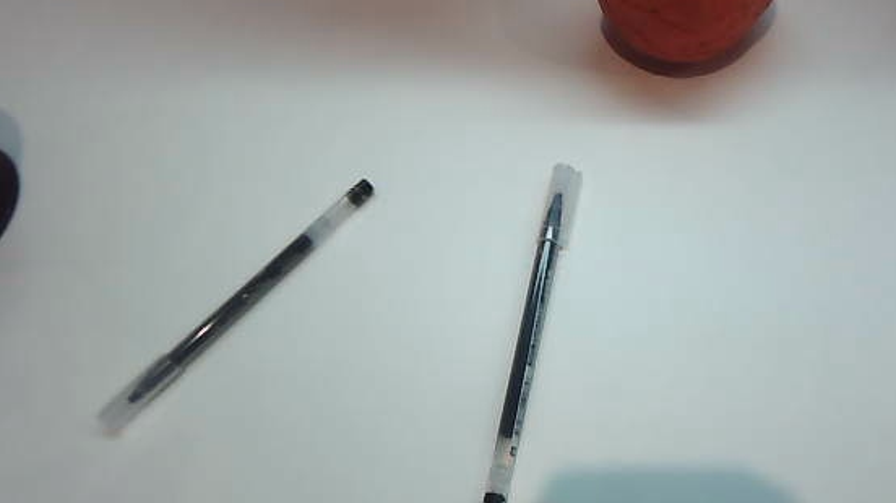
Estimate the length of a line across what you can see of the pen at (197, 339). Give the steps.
Actual size ≈ 15.1 cm
Opposite edges: (105, 424), (369, 183)
Apparent size = √((369 − 105)² + (424 − 183)²) = 357 px
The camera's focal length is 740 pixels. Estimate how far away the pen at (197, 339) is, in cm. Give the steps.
Distance = focal length × actual size ÷ apparent size = 740 × 15.1 ÷ 357 = 31.3 cm
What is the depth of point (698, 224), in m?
0.294
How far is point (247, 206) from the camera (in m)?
0.345
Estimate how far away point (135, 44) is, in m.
0.409
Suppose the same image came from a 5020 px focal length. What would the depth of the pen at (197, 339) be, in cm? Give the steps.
Distance = focal length × actual size ÷ apparent size = 5020 × 15.1 ÷ 357 = 212.3 cm
